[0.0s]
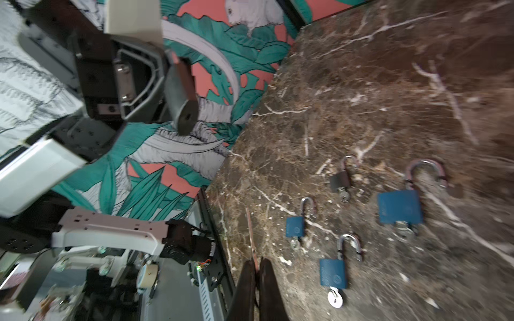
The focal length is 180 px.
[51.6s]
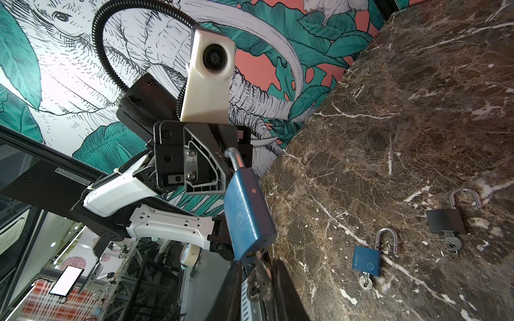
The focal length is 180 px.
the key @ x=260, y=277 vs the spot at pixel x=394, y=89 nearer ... The key @ x=260, y=277.
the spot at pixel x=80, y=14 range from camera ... 18.5 inches.
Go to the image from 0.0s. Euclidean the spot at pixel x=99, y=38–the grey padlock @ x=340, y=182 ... 13.4 inches.
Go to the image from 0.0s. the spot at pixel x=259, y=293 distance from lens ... 2.7 inches.
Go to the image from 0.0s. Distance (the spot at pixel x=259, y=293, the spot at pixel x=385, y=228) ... 10.0 inches.
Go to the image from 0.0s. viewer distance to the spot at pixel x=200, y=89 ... 25.6 inches.
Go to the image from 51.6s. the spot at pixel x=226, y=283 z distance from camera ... 2.9 inches.
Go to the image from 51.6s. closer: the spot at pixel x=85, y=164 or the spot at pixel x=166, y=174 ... The spot at pixel x=166, y=174.
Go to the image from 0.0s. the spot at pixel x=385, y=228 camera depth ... 9.7 inches.
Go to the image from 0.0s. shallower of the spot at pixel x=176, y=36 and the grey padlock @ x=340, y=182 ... The grey padlock @ x=340, y=182.
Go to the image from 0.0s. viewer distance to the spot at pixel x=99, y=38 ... 5.8 inches.
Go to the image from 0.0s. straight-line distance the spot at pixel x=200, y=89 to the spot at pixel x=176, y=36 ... 6.2 inches.
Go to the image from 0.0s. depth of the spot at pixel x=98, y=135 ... 9.4 inches.
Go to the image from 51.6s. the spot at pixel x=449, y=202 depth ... 9.6 inches.
